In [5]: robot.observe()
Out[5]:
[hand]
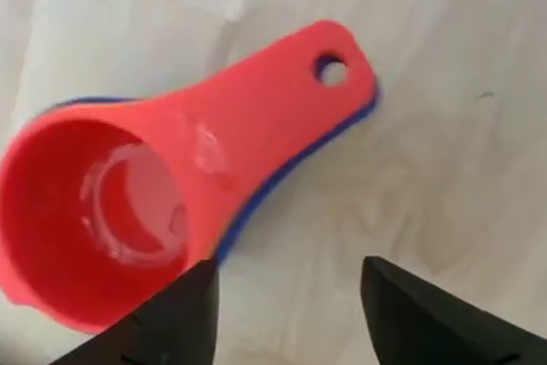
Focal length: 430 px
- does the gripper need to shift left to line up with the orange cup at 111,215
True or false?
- true
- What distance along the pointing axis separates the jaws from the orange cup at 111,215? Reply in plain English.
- Close to 7 centimeters.
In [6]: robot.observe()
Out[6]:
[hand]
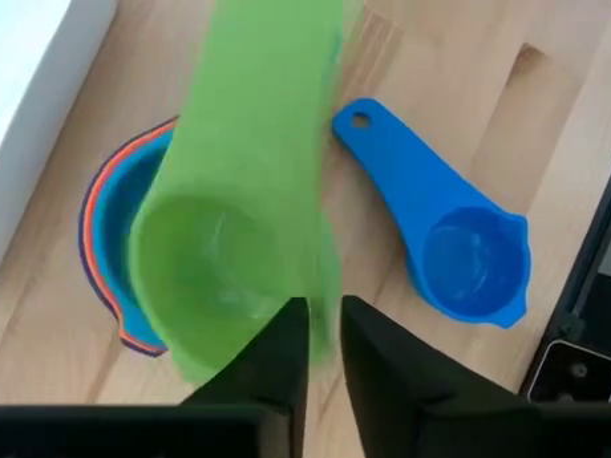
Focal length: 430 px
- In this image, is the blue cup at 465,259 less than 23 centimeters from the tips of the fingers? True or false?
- true
